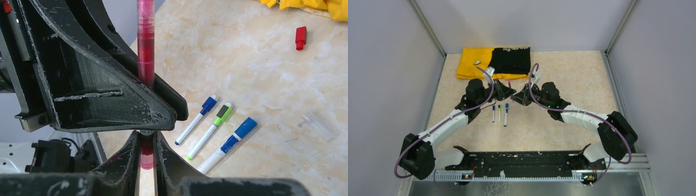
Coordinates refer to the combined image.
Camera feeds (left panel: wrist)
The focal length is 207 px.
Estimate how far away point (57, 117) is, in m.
0.14
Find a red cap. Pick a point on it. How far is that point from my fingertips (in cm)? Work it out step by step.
Where the fingertips would meet: pixel (148, 135), depth ≈ 14.9 cm
Red cap: pixel (301, 37), depth ≈ 29.4 cm
Forward = object depth − fingertip depth = 29.4 − 14.9 = 14.5 cm
Right of the fingertips ≈ 21.7 cm
Down from the fingertips ≈ -11.9 cm
Total distance = √(forward² + right² + down²) = √(14.5² + 21.7² + (-11.9)²) = 28.7 cm
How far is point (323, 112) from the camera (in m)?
0.25
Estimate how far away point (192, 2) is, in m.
0.52
